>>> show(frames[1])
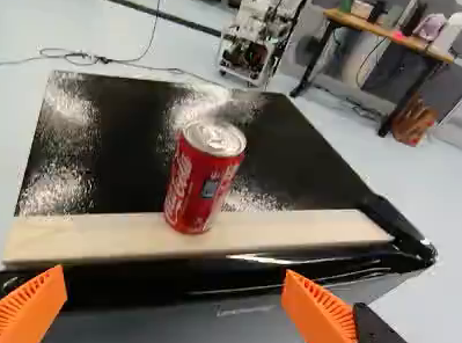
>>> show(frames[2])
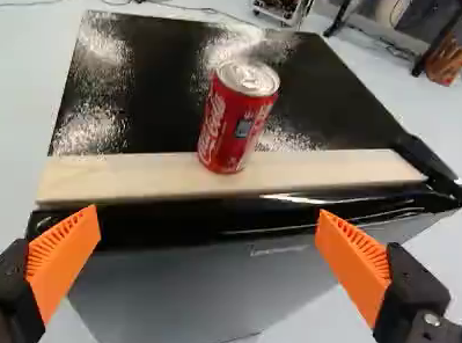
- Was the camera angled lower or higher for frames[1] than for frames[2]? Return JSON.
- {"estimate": "higher"}
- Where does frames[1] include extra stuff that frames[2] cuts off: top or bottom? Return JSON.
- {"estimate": "top"}
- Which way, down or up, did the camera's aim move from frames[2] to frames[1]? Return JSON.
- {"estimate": "up"}
